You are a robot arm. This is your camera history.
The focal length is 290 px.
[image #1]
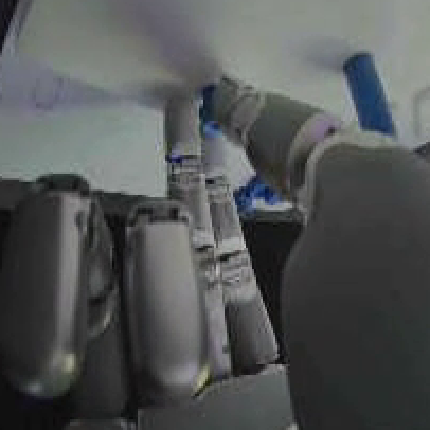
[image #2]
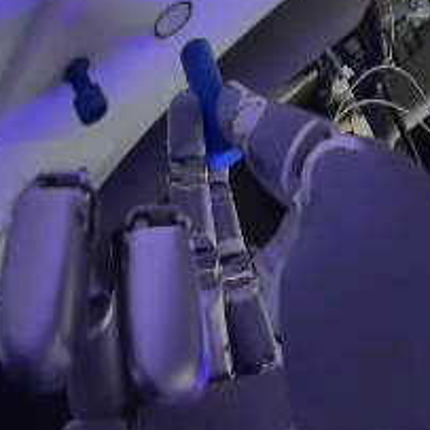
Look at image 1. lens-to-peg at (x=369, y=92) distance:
0.11 m
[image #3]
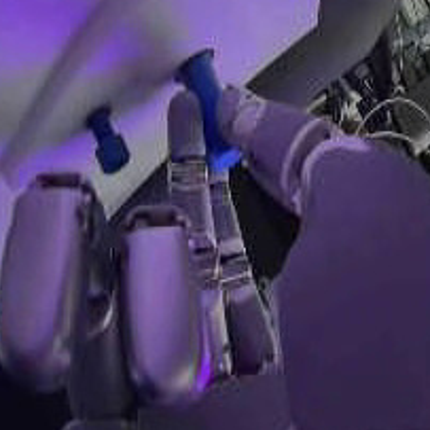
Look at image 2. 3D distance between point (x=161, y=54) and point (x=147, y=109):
0.06 m
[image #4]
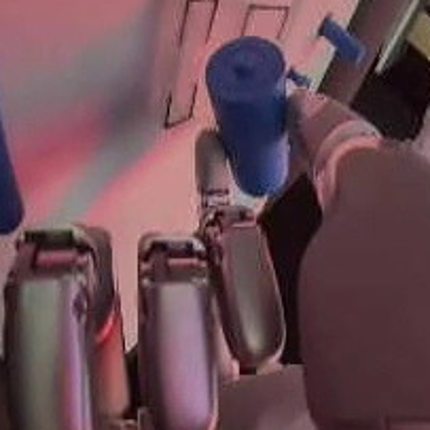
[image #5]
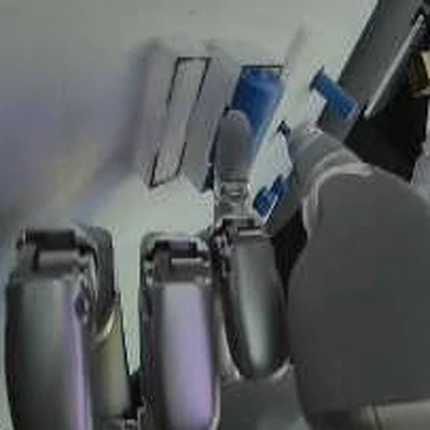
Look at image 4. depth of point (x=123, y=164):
0.15 m
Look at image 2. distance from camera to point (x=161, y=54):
0.16 m
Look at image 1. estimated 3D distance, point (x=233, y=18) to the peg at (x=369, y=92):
0.07 m
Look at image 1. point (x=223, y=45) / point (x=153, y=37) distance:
0.03 m
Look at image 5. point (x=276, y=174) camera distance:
0.32 m
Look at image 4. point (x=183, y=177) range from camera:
0.21 m
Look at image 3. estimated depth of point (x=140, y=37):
0.09 m
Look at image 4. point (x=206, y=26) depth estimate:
0.12 m
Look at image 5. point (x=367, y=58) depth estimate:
0.35 m
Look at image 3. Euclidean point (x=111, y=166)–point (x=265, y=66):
0.16 m
